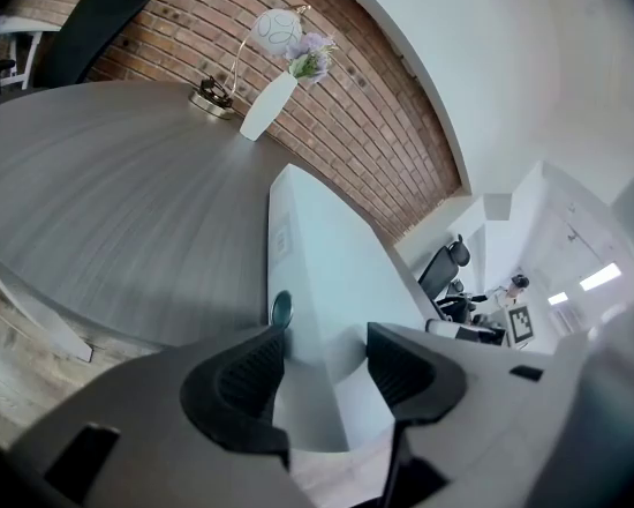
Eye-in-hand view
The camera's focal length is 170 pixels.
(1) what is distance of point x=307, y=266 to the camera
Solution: Around 115 millimeters.
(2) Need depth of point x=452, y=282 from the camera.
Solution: Around 2454 millimeters.
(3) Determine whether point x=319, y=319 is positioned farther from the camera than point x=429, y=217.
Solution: Nope.
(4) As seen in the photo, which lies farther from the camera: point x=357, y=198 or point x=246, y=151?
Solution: Point x=357, y=198.
